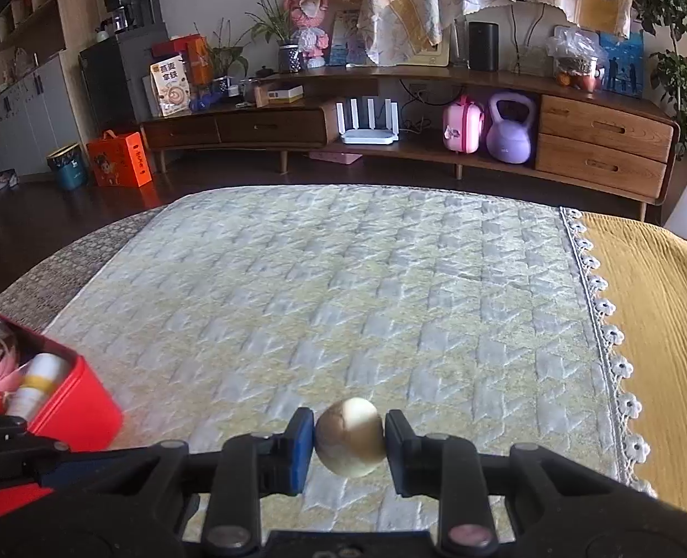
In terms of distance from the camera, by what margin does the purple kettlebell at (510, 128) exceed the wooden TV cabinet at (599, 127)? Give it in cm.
18 cm.
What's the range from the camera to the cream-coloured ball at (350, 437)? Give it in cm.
13 cm.
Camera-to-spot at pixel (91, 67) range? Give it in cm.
191 cm.
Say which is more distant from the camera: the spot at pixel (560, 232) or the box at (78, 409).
The spot at pixel (560, 232).
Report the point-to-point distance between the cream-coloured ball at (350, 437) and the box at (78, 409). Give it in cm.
19 cm.
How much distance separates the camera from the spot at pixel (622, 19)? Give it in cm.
99 cm.
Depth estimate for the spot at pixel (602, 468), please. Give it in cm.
19 cm.
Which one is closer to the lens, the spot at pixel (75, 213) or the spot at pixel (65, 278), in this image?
The spot at pixel (65, 278).
